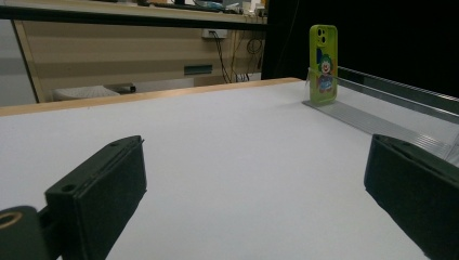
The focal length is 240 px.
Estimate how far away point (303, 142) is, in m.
0.34
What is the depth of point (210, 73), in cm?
169.2
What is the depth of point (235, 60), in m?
1.75
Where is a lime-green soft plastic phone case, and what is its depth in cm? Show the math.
Position in the image: (323, 31)
Edge pixels: (323, 25), (323, 103)
Size in the image = 103 - 25 = 78 px
True size ≈ 14.8 cm
Distance from the camera = focal length * true size / size in the image = 240 * 14.8 / 78 = 45.5 cm
